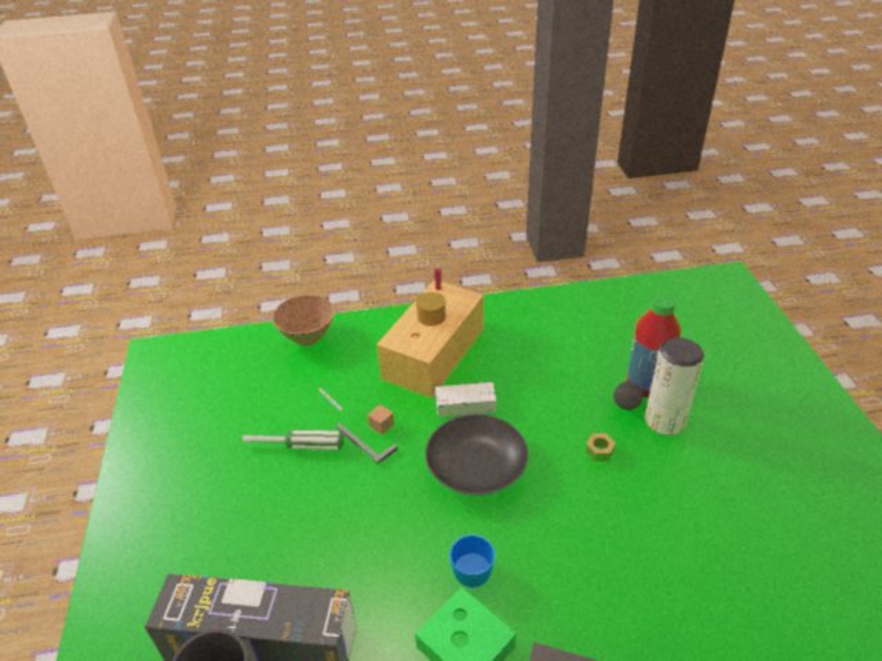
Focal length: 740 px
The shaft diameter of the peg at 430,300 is 42 millimeters.
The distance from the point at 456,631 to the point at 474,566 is 95 millimeters.
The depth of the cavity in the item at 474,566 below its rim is 31 millimeters.
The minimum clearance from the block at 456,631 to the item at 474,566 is 14 millimeters.
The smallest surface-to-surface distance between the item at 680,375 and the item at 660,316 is 19 millimeters.
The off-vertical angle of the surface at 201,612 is 90 deg.
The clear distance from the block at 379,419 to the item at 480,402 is 61 millimeters.
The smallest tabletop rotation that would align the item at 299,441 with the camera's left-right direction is 3 deg.
